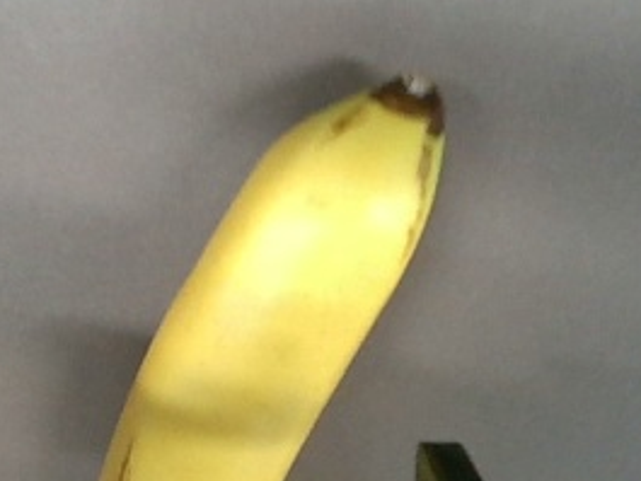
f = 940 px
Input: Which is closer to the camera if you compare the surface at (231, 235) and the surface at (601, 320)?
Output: The surface at (231, 235)
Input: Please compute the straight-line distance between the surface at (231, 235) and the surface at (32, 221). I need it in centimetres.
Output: Approx. 5.7 cm
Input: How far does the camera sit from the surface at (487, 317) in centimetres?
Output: Approx. 22.0 cm
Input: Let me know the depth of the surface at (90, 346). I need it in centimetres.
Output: Approx. 22.2 cm
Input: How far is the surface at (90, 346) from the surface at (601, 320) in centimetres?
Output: Approx. 11.7 cm
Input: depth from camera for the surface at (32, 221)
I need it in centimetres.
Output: Approx. 21.3 cm
